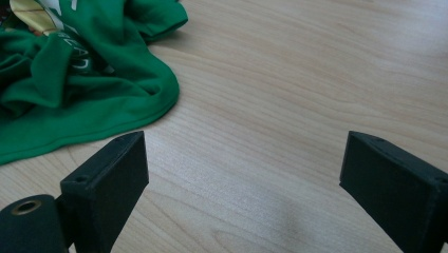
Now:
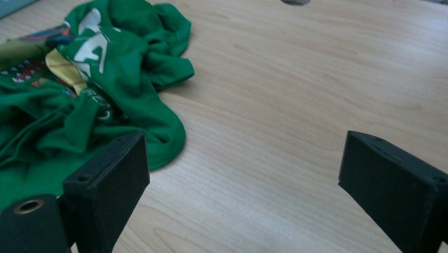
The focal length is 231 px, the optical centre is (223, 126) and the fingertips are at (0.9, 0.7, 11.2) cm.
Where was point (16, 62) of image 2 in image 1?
out of view
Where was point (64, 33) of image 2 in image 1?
out of view
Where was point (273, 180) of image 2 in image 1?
[282, 135]
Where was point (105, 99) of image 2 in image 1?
[82, 45]
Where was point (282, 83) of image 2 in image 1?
[289, 33]
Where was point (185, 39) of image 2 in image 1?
out of view
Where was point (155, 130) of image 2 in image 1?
[143, 81]
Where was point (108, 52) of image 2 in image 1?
out of view
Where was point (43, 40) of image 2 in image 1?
out of view
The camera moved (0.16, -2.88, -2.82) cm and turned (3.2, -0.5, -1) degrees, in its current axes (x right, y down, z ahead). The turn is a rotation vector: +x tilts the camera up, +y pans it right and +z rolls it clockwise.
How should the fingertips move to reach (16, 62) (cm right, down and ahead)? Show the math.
Same point in image 1: out of view, so can't triangulate
Depth by eye ~ 22.7 cm
Right of the camera ~ -20.6 cm
Down from the camera ~ -6.3 cm
Offset = (right, down, depth) - fingertips = (-20.6, -6.3, 22.7) - (0.9, 0.7, 11.2) = (-21.5, -7.0, 11.5) cm
Would closing now pinch that exact spot? no
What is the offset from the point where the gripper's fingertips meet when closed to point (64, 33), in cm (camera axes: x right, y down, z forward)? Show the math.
Same point in image 1: out of view, so can't triangulate
Depth by eye ~ 21.2 cm
Right of the camera ~ -14.8 cm
Down from the camera ~ -8.7 cm
Offset = (right, down, depth) - fingertips = (-14.8, -8.7, 21.2) - (0.9, 0.7, 11.2) = (-15.7, -9.4, 10.0) cm
Would closing now pinch that exact spot? no
